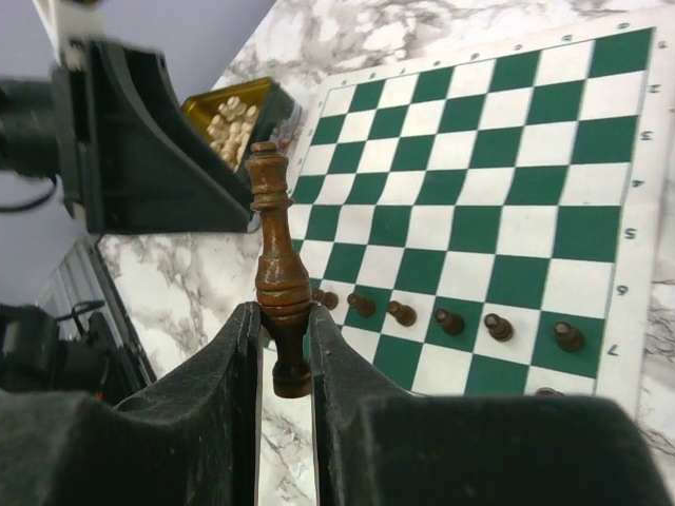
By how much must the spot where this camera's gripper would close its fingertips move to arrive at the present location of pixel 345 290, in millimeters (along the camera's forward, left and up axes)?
(254, -23, -13)

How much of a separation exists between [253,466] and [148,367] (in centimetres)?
47.0

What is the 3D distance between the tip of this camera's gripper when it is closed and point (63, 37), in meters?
0.18

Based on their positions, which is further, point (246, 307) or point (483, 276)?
point (483, 276)

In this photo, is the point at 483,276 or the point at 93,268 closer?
the point at 483,276

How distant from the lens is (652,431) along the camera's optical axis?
25.8 cm

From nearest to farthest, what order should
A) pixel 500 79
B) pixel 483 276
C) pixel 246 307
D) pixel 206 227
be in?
pixel 246 307 → pixel 206 227 → pixel 483 276 → pixel 500 79

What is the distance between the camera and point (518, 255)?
333 millimetres

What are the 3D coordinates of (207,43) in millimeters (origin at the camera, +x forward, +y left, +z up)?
(705, 206, 329)

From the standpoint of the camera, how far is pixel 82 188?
0.23m

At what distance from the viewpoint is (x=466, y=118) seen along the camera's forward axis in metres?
0.40

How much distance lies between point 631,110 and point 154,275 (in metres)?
0.52

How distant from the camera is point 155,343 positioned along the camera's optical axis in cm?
52.3

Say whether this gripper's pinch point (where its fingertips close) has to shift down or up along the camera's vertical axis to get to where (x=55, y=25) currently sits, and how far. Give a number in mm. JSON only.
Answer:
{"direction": "up", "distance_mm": 128}

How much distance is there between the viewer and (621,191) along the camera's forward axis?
0.31 meters

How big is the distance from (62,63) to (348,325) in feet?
0.89

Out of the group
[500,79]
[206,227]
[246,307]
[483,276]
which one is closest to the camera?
[246,307]

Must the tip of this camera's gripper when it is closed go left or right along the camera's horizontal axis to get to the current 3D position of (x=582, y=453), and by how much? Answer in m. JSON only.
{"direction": "right", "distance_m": 0.034}

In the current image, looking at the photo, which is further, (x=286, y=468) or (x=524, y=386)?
(x=286, y=468)

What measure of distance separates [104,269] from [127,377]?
20.8cm

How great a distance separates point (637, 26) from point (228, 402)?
413 millimetres

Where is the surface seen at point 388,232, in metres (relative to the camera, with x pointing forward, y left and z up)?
(0.401, -0.043, 0.018)

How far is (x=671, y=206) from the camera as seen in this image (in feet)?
0.96

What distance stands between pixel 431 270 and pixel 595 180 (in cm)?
12.7

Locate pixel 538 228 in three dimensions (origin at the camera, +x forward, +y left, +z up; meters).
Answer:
(0.333, -0.140, 0.017)

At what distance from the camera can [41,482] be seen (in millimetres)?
29

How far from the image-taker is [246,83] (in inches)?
20.83
